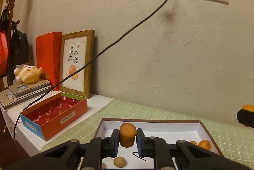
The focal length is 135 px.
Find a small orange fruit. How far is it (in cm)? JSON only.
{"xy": [128, 137], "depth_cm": 13.7}
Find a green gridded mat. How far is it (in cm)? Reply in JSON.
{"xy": [231, 139], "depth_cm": 35.7}
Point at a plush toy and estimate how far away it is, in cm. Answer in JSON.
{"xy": [29, 74], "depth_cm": 63.7}
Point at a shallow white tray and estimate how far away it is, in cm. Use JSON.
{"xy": [200, 132], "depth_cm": 38.7}
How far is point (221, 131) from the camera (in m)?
0.406
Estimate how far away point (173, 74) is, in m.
0.517
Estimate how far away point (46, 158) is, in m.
0.063
